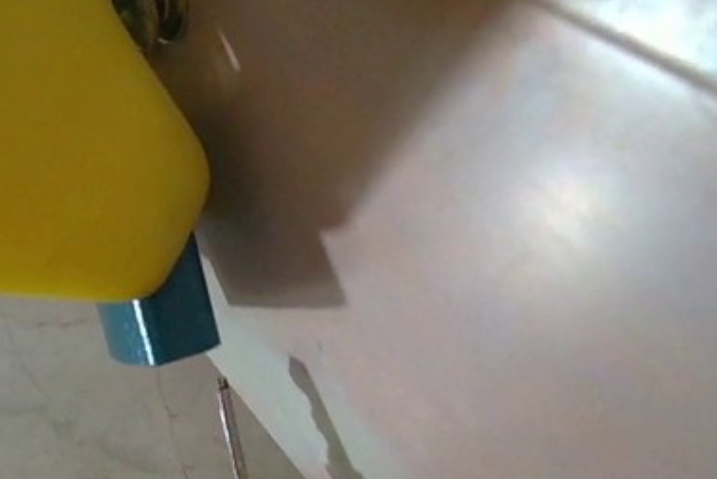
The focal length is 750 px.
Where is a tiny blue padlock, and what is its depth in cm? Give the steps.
Location: (157, 326)
Opposite edges: (102, 318), (207, 293)
Apparent size = √((207 − 102)² + (318 − 293)²) = 108 px
Physical size ≈ 1.3 cm
Distance = focal length × physical size / apparent size = 750 × 1.3 / 108 = 9.0 cm
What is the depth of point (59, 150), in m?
0.061
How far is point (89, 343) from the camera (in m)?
0.211
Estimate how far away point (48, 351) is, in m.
0.215
